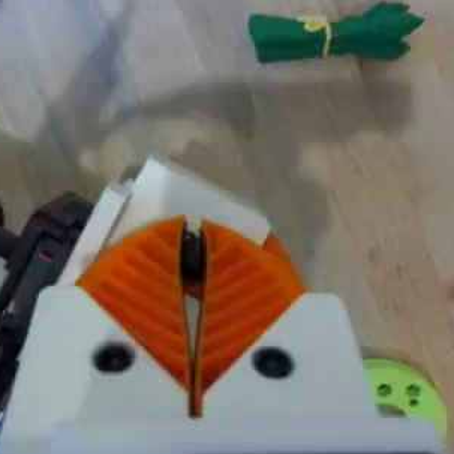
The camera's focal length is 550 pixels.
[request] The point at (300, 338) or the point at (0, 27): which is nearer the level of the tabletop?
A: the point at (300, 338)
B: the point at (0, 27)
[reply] B
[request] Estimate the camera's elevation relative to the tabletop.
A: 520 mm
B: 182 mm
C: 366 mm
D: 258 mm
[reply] C
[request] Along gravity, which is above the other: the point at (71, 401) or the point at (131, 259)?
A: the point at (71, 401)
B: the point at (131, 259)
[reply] A
